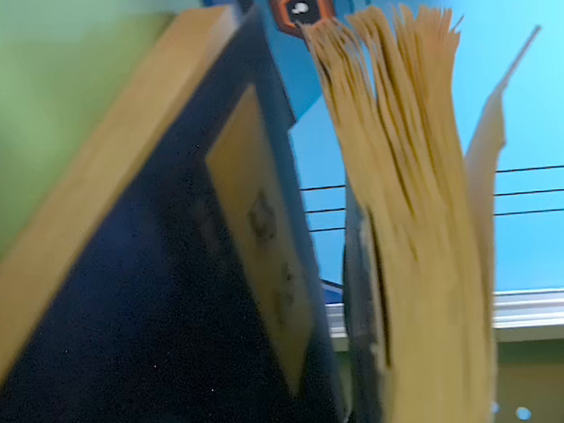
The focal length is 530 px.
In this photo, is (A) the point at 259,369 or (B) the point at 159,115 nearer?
(B) the point at 159,115

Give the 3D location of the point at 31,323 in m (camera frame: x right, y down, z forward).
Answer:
(-0.030, 0.014, 0.075)

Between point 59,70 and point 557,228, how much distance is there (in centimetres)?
56.1

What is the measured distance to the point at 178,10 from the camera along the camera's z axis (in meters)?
0.149

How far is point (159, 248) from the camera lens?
0.326 feet

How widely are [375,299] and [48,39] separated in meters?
0.069

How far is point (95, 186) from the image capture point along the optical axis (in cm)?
9.5

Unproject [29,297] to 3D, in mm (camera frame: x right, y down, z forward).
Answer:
(-31, 11, 79)

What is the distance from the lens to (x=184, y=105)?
10.9 centimetres

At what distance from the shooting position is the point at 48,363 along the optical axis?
0.076 m

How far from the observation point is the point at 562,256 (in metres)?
0.586

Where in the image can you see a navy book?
[417, 286]

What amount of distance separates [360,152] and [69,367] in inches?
1.95

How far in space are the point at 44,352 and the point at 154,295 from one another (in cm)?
2.3

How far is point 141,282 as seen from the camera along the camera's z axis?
3.72 inches

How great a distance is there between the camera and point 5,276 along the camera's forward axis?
83 mm

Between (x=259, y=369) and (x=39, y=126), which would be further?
(x=259, y=369)

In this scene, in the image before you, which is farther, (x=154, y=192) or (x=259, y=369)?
(x=259, y=369)
